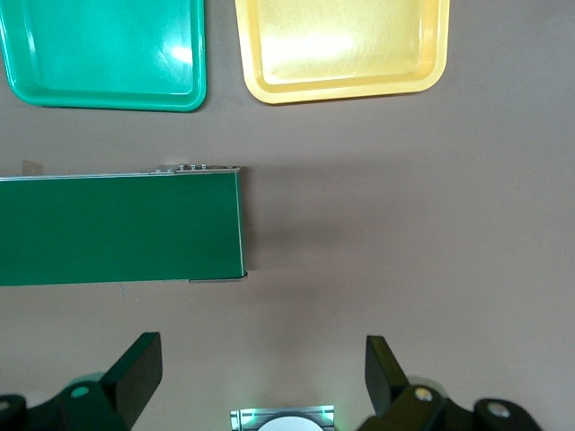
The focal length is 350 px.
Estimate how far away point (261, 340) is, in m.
0.604
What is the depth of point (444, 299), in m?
0.588
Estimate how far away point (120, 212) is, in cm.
45.5
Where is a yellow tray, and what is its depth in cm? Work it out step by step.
Position in the image: (308, 49)
Edges: (242, 51), (446, 51)
Apparent size = 446 - 242 = 204 px
True size: about 26.4 cm
Depth = focal length * true size / apparent size = 350 * 26.4 / 204 = 45.3 cm
